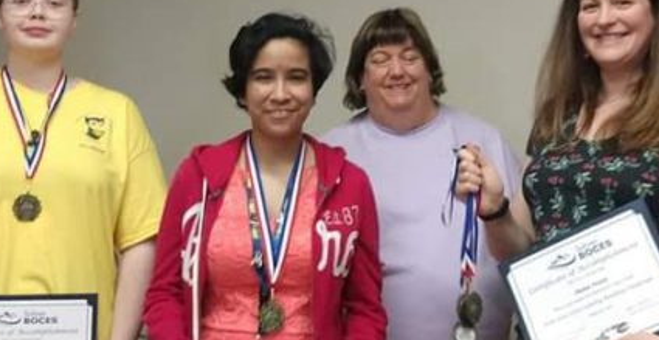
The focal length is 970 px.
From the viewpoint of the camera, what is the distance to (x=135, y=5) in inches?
139

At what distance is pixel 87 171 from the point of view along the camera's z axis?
1.82 meters

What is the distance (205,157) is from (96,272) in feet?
0.99

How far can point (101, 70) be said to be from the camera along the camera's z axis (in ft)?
11.6

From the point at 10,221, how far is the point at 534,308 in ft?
3.13

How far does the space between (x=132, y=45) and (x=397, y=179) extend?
171 cm

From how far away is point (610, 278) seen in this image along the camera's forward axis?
1482mm

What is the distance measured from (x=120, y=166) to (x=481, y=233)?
75 cm

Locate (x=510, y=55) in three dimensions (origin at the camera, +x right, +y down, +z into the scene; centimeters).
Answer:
(55, -34, 299)

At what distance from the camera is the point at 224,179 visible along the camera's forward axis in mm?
1777

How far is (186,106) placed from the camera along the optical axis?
3.42 meters

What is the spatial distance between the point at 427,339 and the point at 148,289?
59 centimetres

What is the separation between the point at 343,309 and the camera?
181cm

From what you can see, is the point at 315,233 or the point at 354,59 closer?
the point at 315,233

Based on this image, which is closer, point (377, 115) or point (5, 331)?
point (5, 331)

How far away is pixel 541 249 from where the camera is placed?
5.12 ft

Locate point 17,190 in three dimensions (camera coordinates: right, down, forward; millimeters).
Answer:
(-574, 38, 1780)

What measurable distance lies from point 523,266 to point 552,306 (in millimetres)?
87

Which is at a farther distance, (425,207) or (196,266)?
(425,207)

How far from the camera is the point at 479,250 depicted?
203 centimetres

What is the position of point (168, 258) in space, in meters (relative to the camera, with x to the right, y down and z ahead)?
(-0.30, 0.16, 1.76)
